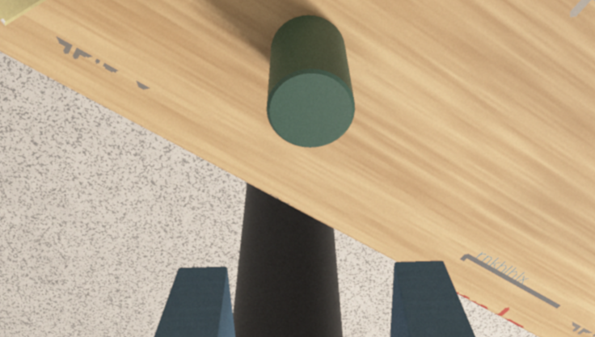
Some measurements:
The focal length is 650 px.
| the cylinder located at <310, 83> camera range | 19.8 cm |
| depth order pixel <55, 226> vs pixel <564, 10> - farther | pixel <55, 226> |
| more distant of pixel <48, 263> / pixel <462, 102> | pixel <48, 263> |
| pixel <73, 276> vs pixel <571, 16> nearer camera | pixel <571, 16> |
